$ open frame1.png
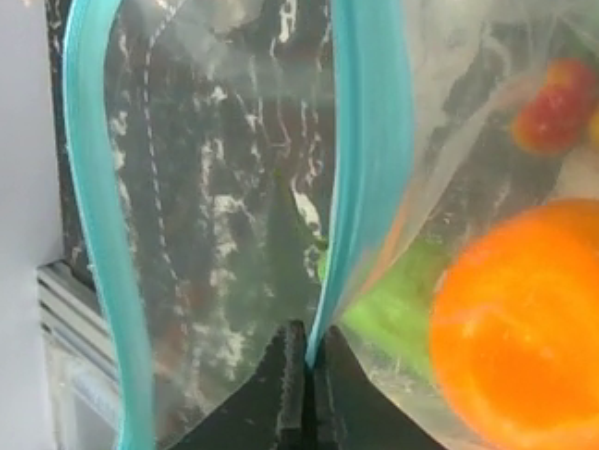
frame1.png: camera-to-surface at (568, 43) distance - 283 mm
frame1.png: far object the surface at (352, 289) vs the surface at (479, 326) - the surface at (479, 326)
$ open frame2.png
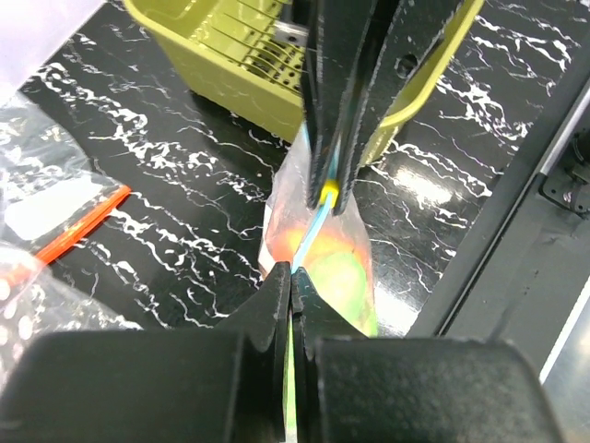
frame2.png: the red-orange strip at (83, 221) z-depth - 503 mm
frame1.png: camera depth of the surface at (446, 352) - 226 mm
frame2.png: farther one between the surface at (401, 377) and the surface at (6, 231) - the surface at (6, 231)
